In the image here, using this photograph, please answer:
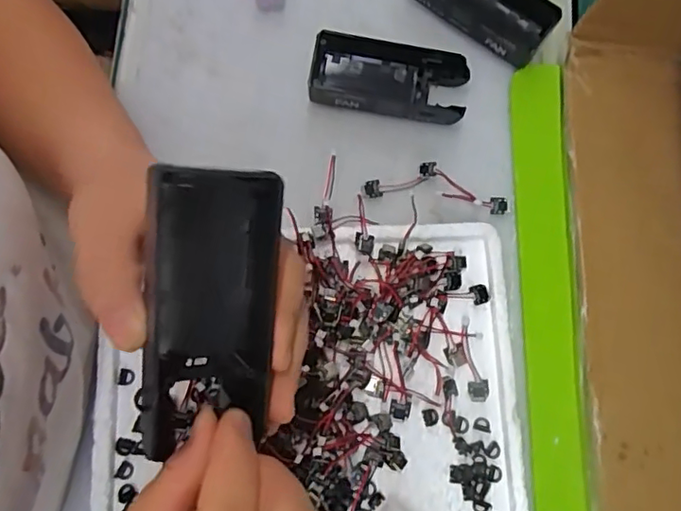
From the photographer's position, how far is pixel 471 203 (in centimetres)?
39.4

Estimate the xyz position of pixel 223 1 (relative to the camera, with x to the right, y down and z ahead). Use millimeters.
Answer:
(-86, -187, 417)

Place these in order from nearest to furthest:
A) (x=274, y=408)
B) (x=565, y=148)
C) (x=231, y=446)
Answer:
(x=231, y=446)
(x=274, y=408)
(x=565, y=148)

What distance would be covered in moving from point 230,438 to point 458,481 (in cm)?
19.3

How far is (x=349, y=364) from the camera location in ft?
1.153

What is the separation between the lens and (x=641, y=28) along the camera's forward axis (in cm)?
38.5

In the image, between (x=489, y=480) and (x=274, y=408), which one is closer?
(x=274, y=408)

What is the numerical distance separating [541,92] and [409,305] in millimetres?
185

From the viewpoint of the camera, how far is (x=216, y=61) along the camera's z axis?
0.410 m

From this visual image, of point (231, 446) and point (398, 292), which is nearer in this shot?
point (231, 446)

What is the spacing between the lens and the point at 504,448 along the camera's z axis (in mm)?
346

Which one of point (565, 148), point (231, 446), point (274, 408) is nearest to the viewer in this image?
point (231, 446)

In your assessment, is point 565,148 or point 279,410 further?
point 565,148

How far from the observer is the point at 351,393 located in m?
0.347

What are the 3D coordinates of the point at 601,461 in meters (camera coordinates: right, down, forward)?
(0.158, 0.125, 0.343)

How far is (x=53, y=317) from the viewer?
0.280m

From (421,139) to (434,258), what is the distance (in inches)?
3.66

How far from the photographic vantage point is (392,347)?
35.4cm

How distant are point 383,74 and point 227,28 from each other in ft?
0.391

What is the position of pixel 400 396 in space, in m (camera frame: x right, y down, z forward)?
(0.037, 0.086, 0.346)

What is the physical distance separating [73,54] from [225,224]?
0.178 metres

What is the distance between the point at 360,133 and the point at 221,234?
208 millimetres

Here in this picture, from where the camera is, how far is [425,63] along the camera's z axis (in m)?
0.399
